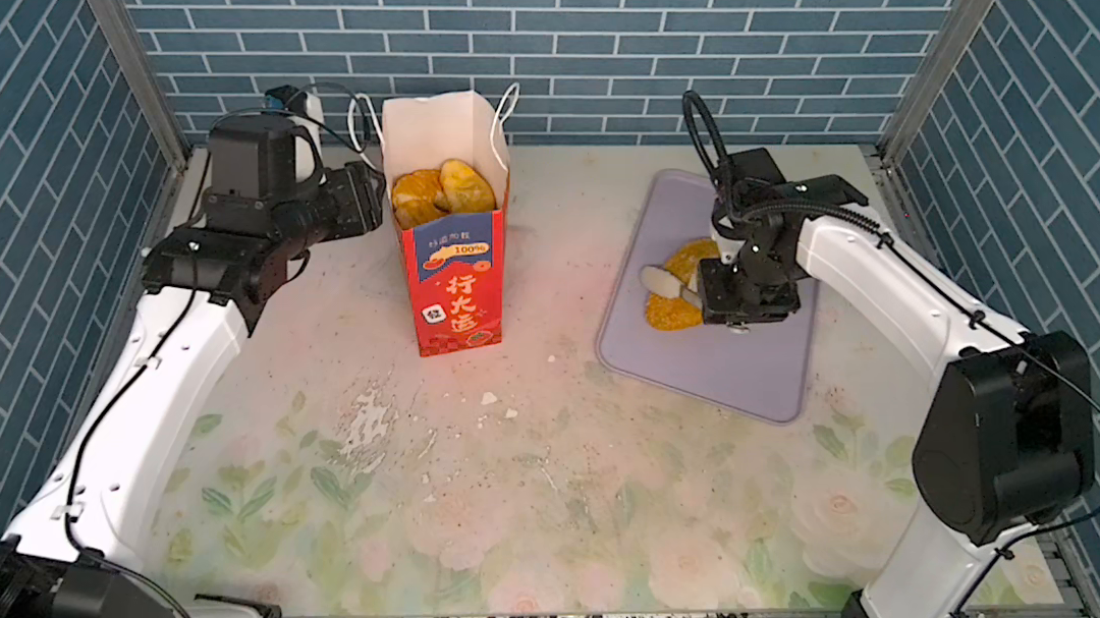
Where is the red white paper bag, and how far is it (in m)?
(443, 160), 1.028 m
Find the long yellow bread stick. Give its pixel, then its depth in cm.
(461, 189), 98.7 cm
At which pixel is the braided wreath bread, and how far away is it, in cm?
(414, 205), 96.8 cm
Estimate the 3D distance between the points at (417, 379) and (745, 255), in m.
0.457
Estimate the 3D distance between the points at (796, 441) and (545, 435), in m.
0.310
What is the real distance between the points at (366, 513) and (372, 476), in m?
0.042
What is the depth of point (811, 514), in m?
0.867
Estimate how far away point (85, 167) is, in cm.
101.4
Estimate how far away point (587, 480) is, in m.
0.892
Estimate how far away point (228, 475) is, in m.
0.897
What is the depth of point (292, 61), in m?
1.153
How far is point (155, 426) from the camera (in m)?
0.455
